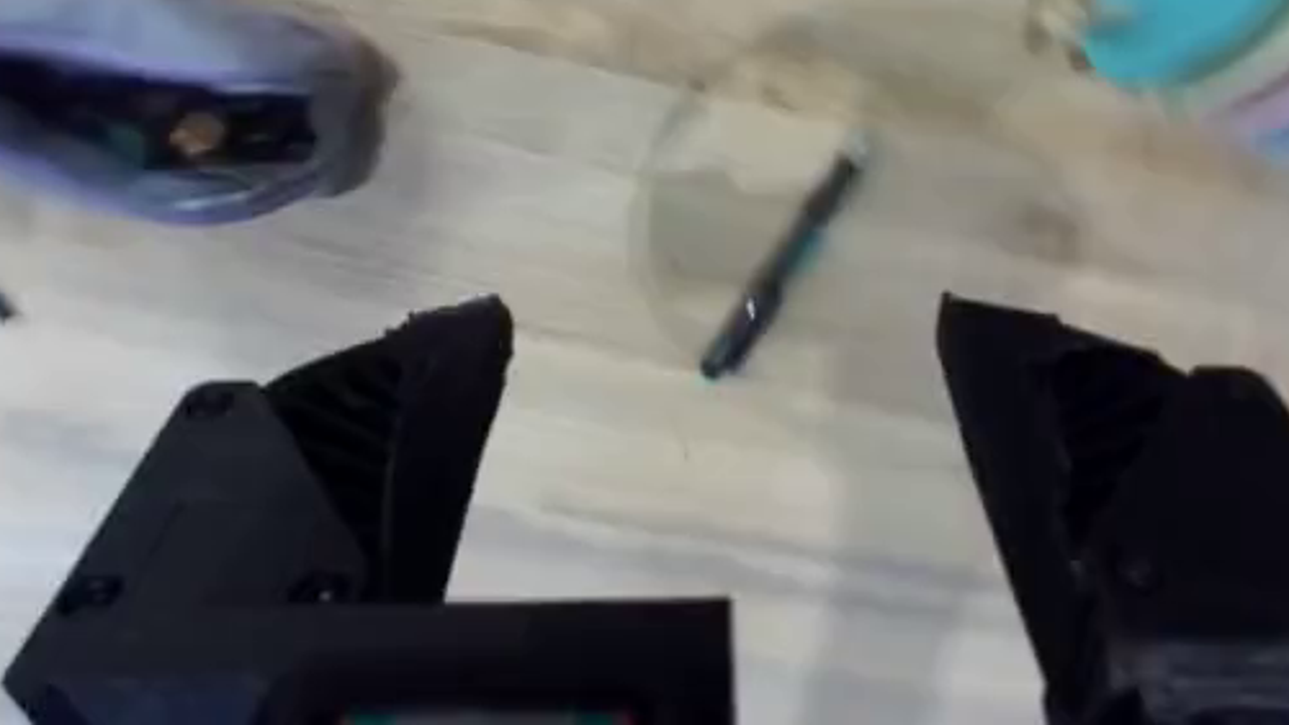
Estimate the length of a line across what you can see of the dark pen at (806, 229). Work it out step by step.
True size ≈ 14.2 cm
Edge pixels: (711, 378), (868, 134)
Size in pixels = √((868 − 711)² + (378 − 134)²) = 290 px
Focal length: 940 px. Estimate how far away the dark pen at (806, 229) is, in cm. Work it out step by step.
Depth = focal length × true size / size in pixels = 940 × 14.2 / 290 = 46.0 cm
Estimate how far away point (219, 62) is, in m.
0.354
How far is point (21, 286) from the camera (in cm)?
46.6
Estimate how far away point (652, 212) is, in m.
0.460
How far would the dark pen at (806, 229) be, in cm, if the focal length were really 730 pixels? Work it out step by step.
Depth = focal length × true size / size in pixels = 730 × 14.2 / 290 = 35.7 cm
